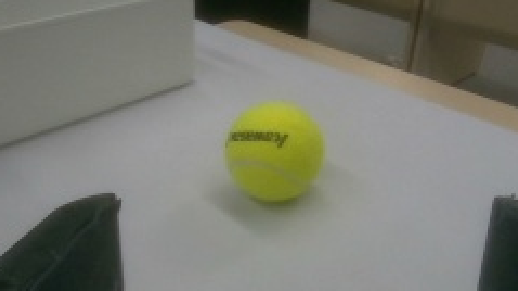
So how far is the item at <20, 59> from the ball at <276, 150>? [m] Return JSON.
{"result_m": 0.225}
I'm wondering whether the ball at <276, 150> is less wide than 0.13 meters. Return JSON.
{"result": true}
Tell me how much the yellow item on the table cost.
I can't tell its price from the photo.
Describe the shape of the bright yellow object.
Round, like a sphere
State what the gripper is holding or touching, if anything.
Nothing; its jaws are open
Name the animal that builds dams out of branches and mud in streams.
The beaver
